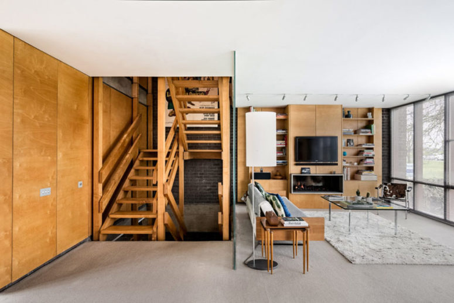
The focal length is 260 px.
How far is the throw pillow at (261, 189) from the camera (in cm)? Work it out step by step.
Edge pixels: (255, 181), (265, 196)
Real size: about 33.7 cm
Size in the image = sqrt((265 - 255)^2 + (196 - 181)^2) = 18 px
Depth = focal length * real size / size in the image = 260 * 33.7 / 18 = 486.8 cm
